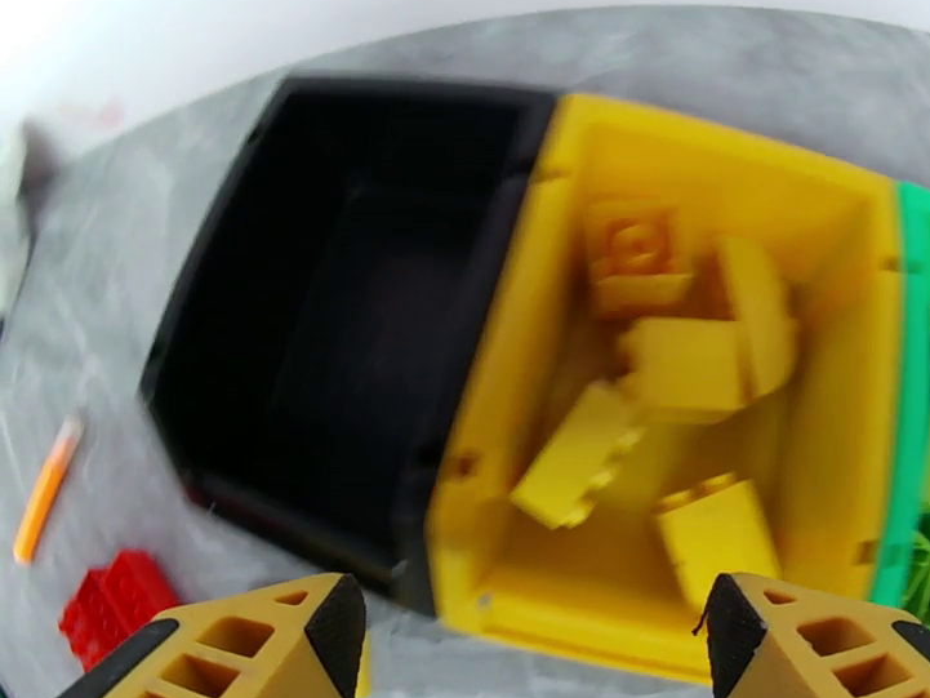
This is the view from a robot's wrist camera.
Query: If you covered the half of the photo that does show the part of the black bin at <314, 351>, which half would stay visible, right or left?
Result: right
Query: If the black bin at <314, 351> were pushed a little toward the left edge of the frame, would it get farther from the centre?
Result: yes
